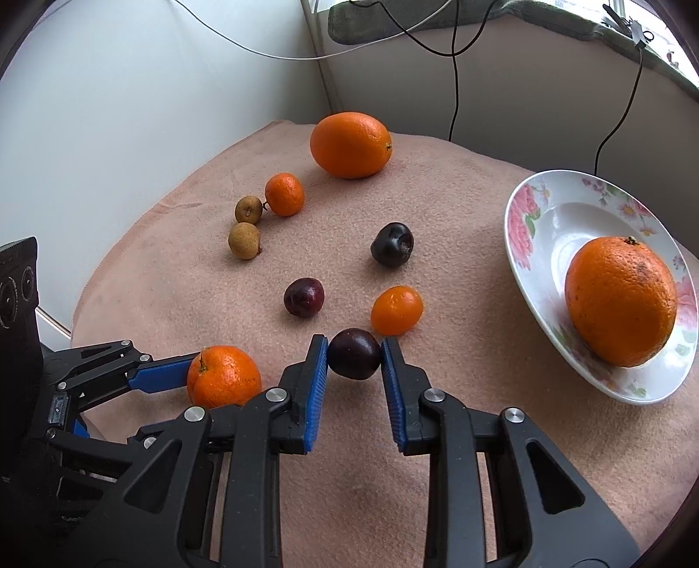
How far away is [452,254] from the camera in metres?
0.165

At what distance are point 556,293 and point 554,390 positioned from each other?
0.187 feet

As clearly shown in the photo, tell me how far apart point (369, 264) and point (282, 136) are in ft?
0.923

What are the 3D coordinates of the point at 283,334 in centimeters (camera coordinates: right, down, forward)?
(-4.0, 3.5, 15.5)

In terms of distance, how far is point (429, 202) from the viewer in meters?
0.199

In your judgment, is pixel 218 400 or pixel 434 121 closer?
pixel 218 400

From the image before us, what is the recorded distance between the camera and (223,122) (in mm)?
326

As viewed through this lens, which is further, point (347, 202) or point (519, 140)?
point (519, 140)

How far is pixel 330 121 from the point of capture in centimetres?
21.0

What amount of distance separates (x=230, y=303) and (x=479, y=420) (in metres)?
0.168

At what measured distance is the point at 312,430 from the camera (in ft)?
0.235

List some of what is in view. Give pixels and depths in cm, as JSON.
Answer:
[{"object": "cherry", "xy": [354, 353], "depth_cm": 11.3}, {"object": "plate", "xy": [537, 210], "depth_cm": 14.7}]

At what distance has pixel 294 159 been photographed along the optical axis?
0.289 m

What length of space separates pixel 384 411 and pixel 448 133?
0.409m

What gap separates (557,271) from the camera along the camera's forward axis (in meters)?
0.136

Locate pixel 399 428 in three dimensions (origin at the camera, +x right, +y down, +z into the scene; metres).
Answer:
(0.014, 0.045, 0.069)

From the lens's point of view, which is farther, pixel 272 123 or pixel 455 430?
pixel 272 123

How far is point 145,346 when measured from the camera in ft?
0.542
